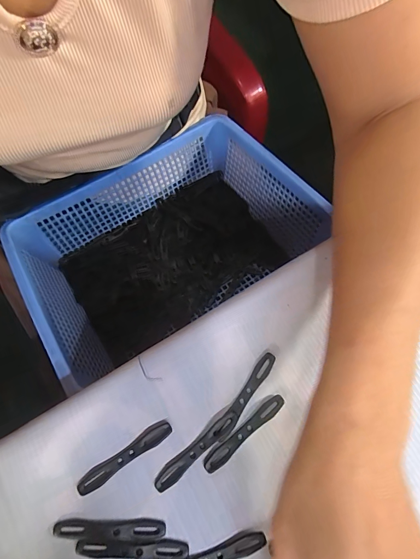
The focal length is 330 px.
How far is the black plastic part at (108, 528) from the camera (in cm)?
20.9
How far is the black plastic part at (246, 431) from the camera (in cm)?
22.8
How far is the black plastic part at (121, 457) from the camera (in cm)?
22.1
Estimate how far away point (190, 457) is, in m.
0.222
